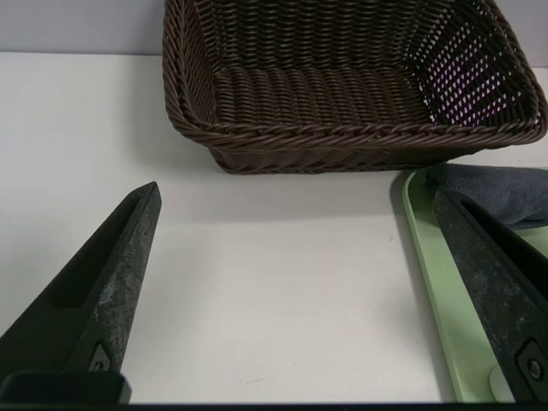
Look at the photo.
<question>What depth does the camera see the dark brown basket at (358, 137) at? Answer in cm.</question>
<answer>roughly 25.7 centimetres</answer>
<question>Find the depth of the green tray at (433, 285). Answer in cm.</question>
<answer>roughly 30.3 centimetres</answer>
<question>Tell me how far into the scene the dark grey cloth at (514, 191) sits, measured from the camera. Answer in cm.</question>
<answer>roughly 31.2 centimetres</answer>
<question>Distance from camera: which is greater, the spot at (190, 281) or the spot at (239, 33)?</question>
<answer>the spot at (239, 33)</answer>
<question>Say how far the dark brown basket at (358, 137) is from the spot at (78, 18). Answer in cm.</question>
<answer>roughly 31.4 centimetres</answer>
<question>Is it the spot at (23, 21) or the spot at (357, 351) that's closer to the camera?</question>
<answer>the spot at (357, 351)</answer>
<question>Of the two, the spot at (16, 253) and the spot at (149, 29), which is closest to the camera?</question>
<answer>the spot at (16, 253)</answer>
